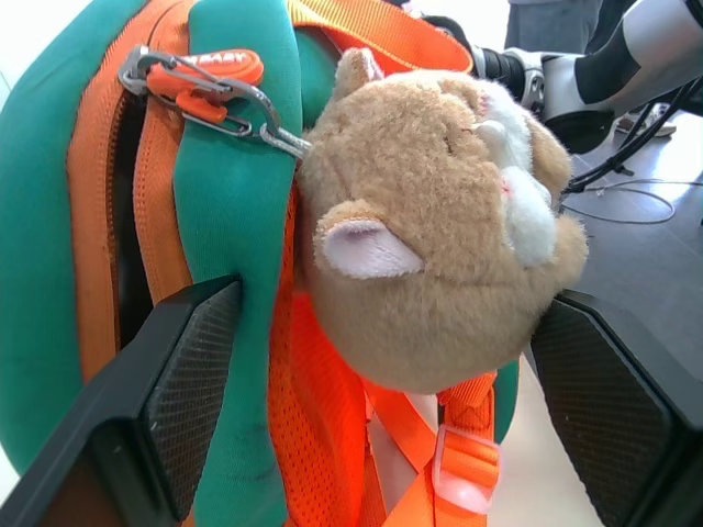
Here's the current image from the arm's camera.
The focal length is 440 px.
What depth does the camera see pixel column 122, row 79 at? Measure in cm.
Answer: 9.7 cm.
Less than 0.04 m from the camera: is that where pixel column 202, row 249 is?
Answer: No.
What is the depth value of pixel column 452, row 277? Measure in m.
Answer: 0.087 m.
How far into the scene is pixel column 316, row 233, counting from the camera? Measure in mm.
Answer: 89 mm.
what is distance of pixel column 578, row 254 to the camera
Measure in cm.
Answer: 9.1 cm.
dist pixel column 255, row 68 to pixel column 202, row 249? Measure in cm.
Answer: 4.3 cm.
